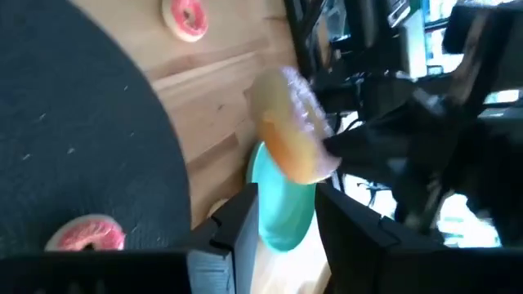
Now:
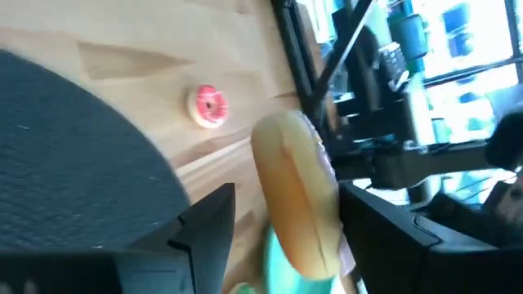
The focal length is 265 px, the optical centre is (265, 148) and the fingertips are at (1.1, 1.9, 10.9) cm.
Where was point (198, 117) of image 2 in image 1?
[175, 27]
